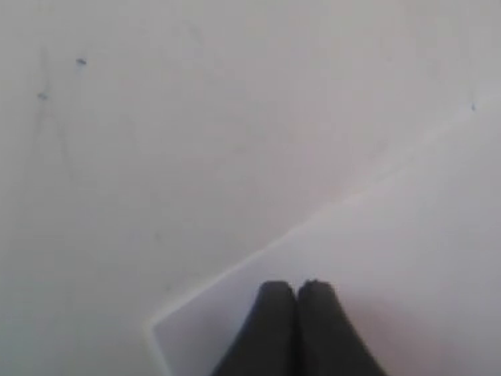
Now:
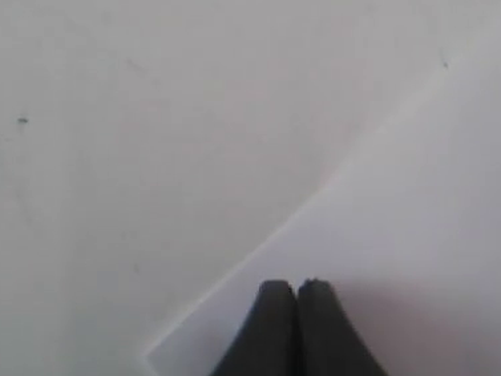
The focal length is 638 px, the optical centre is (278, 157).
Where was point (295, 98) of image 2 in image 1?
[335, 104]
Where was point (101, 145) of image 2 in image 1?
[149, 105]
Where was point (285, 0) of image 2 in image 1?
[344, 7]
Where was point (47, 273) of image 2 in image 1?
[72, 220]
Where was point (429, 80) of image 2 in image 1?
[456, 117]
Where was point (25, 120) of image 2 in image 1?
[84, 62]
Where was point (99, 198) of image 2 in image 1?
[136, 157]
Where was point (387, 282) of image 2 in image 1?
[382, 302]
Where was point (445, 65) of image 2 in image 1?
[472, 106]
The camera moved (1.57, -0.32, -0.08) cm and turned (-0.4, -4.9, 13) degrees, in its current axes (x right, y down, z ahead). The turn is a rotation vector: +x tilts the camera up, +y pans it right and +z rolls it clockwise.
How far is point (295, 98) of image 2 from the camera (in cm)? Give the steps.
In image 1: (335, 104)
Lens distortion: small
Corrected for the turn = (335, 104) rotated by (0.4, 4.9, -13) degrees = (376, 81)
Shift in x = 376 − 295 = 81 px
Pixels from centre = 376 − 278 = 98 px
Depth = (focal length × move right − pixels from centre × move ahead) / shift = (638 × 1.57 − 98 × (-0.08)) / 81 = (1001.66 − (-7.84)) / 81 = 1009.5 / 81 = 12.5 cm
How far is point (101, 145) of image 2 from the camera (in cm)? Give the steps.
In image 1: (149, 105)
Lens distortion: small
Corrected for the turn = (149, 105) rotated by (0.4, 4.9, -13) degrees = (196, 125)
Shift in x = 196 − 101 = 95 px
Pixels from centre = 196 − 278 = -82 px
Depth = (focal length × move right − pixels from centre × move ahead) / shift = (638 × 1.57 − (-82) × (-0.08)) / 95 = (1001.66 − 6.56) / 95 = 995.1 / 95 = 10.5 cm
